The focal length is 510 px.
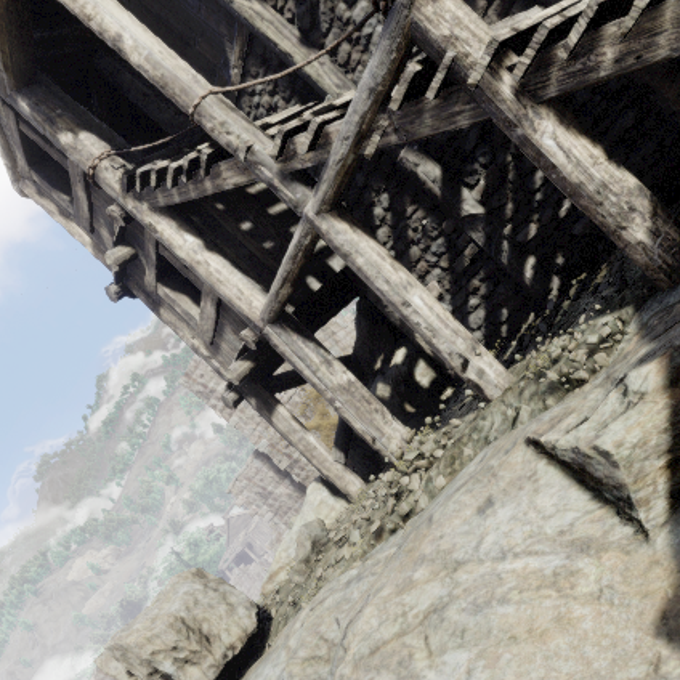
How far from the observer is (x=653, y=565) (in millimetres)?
2850

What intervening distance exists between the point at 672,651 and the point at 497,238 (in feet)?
18.6

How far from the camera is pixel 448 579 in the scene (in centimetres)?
395

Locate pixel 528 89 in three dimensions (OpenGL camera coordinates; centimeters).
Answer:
(146, 189, -410)

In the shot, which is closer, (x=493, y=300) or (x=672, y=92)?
(x=672, y=92)

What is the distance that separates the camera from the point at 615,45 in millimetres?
3621

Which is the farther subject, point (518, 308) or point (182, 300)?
point (182, 300)

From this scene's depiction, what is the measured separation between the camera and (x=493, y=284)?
774 centimetres

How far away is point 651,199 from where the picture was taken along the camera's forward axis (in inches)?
157

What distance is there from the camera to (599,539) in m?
3.26

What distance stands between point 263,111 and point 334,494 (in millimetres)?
7004

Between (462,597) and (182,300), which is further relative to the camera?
(182,300)

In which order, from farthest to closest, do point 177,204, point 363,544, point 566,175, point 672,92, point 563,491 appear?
point 177,204 > point 363,544 > point 672,92 > point 566,175 > point 563,491

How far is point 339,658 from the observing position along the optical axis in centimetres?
448

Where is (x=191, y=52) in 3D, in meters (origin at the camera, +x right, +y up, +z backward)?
(-2.24, 4.39, -9.00)

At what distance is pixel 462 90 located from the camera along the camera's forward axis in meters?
4.42

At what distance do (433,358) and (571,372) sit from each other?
4757 millimetres

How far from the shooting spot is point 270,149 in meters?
6.07

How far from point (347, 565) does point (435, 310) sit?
135 inches

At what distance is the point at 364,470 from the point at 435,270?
15.3ft

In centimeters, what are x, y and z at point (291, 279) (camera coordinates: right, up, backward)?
(-60, 73, -695)

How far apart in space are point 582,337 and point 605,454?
1.89 metres

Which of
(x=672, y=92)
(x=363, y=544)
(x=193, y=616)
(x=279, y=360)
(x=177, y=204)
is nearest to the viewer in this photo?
(x=672, y=92)
